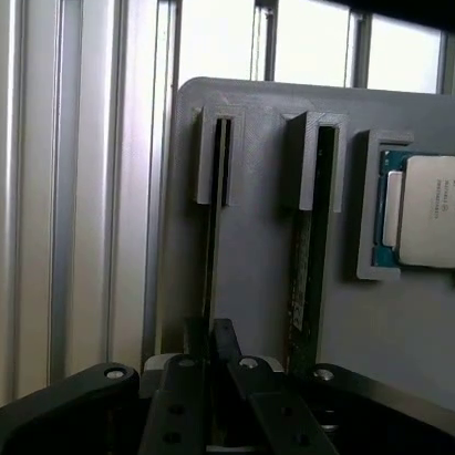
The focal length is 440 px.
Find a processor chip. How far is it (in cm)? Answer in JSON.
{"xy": [452, 193], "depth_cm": 16.1}
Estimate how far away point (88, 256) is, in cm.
18.4
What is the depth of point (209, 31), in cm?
17.9
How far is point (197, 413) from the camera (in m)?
0.088
